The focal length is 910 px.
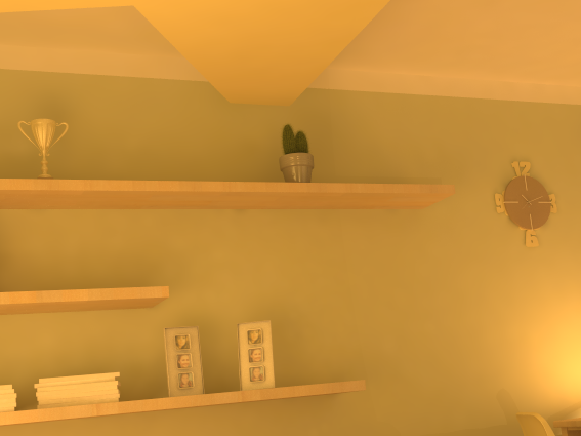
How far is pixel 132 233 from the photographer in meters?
3.69

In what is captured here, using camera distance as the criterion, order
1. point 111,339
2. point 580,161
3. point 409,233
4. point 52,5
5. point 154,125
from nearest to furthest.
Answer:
point 52,5
point 111,339
point 154,125
point 409,233
point 580,161

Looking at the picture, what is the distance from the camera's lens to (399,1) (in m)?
3.53

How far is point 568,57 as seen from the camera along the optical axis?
4262 millimetres

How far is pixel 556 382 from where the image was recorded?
424 cm

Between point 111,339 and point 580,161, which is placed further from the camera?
point 580,161

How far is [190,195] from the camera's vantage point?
140 inches

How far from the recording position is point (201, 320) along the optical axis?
3.71 m

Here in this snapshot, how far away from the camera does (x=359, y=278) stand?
13.1ft

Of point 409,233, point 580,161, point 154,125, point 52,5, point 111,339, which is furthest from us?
point 580,161

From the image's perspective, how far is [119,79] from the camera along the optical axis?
382 centimetres

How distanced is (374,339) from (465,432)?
60cm

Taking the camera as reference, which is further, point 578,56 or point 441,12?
point 578,56

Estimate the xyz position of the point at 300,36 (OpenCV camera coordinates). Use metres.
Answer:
(0.04, -0.63, 3.18)

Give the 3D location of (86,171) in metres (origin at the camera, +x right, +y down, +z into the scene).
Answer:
(-0.80, -0.18, 3.69)

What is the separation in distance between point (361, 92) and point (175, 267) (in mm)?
1213

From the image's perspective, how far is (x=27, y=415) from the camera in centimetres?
313

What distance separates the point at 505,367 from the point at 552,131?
1255mm

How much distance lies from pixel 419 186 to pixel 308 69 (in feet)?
2.45

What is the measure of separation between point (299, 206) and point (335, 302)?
44 centimetres

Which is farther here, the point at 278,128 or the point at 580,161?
the point at 580,161

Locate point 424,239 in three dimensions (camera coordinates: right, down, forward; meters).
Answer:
(0.62, 0.10, 4.16)

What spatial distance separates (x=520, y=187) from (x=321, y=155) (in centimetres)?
105
